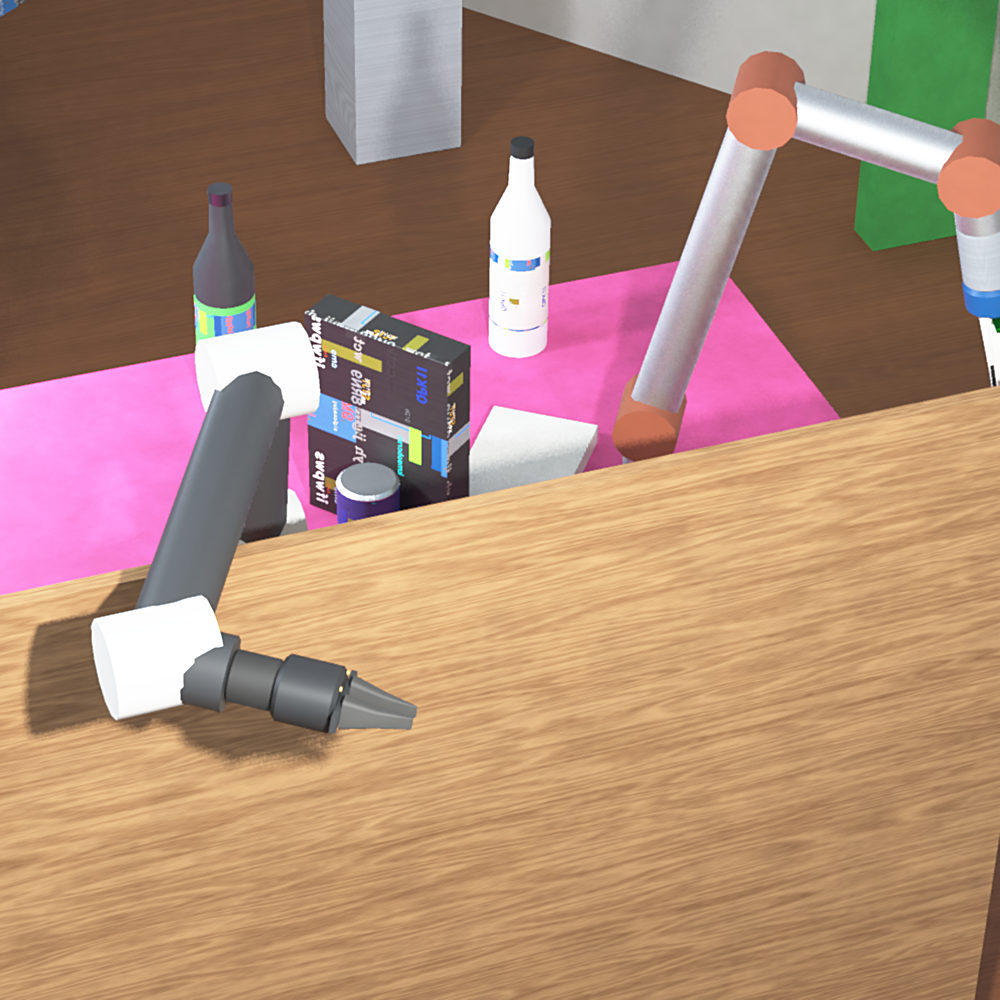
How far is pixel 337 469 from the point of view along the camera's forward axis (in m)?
3.711

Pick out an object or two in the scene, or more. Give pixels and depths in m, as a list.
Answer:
- box (387, 404): 3.606 m

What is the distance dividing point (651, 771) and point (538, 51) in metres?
3.260

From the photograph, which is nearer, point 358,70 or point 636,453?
point 636,453

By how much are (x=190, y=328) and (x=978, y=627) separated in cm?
242.2

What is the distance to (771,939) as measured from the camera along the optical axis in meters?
3.720

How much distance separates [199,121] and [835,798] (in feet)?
9.896

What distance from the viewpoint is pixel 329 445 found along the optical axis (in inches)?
145.52

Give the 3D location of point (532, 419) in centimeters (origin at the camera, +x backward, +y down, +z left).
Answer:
(-387.6, -10.1, -4.1)

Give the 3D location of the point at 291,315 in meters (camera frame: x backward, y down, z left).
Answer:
(-5.672, -0.339, 0.383)

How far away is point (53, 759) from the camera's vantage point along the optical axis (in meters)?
3.154

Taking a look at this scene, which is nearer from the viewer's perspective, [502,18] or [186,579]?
[186,579]

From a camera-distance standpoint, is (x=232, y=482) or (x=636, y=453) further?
(x=636, y=453)

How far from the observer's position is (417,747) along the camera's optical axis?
332.6 cm

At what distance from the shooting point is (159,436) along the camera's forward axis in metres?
3.880

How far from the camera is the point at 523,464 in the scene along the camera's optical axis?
12.466 feet

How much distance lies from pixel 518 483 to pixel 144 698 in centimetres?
97.1

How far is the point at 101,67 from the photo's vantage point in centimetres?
640.5
